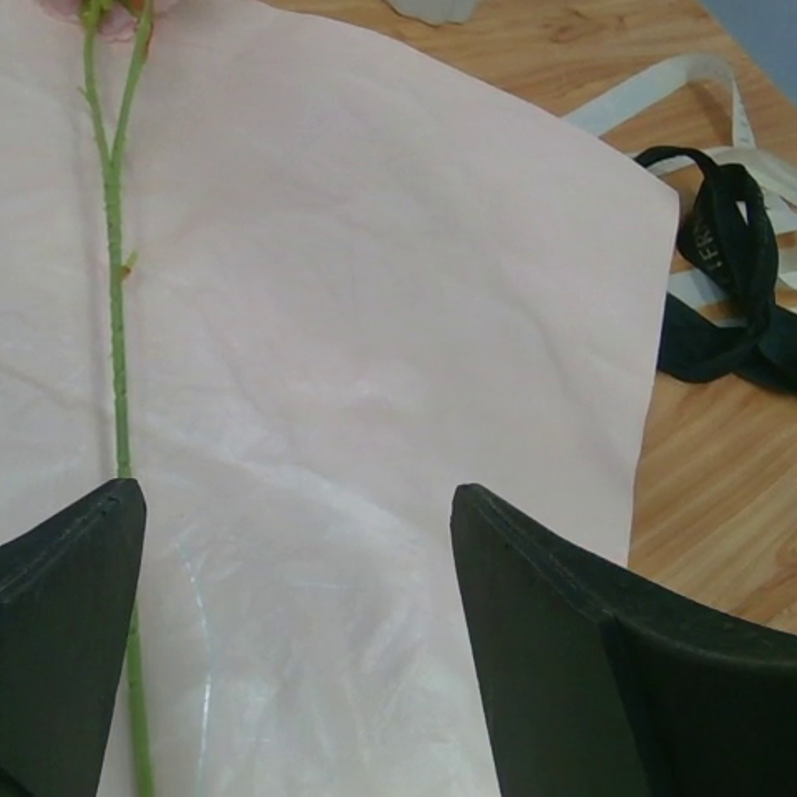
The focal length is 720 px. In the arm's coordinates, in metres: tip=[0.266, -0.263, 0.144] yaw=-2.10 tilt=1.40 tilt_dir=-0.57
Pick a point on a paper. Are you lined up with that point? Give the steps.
Paper: at (404, 241)
Where the gripper would land if it went straight down: (204, 630)
Offset right in the image ~ 0.085 m
Offset up in the image ~ 0.199 m
Image right, in the arm's axes = (cos(yaw), sin(yaw)) = (cos(-2.10), sin(-2.10)) = (-0.505, -0.863)
Image up, in the arm's axes = (-sin(yaw), cos(yaw)) = (0.863, -0.505)
Move = offset right * image right + offset up * image up = 0.085 * (-0.505, -0.863) + 0.199 * (0.863, -0.505) = (0.129, -0.174) m
Goal = tip + move = (0.266, -0.263) + (0.129, -0.174) = (0.395, -0.437) m
Distance to move = sqrt(0.129**2 + (-0.174)**2) = 0.217 m
Lined up (within 0.02 m)? 0.217 >= 0.02, so no
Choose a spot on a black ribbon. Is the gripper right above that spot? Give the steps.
Black ribbon: at (784, 352)
Where the gripper would land if it went straight down: (204, 630)
Offset right in the image ~ 0.305 m
Offset up in the image ~ 0.168 m
Image right, in the arm's axes = (cos(yaw), sin(yaw)) = (cos(-2.10), sin(-2.10)) = (-0.505, -0.863)
Image up, in the arm's axes = (-sin(yaw), cos(yaw)) = (0.863, -0.505)
Move = offset right * image right + offset up * image up = 0.305 * (-0.505, -0.863) + 0.168 * (0.863, -0.505) = (-0.009, -0.348) m
Goal = tip + move = (0.266, -0.263) + (-0.009, -0.348) = (0.257, -0.611) m
Distance to move = sqrt((-0.009)**2 + (-0.348)**2) = 0.348 m
Lined up (within 0.02 m)? 0.348 >= 0.02, so no
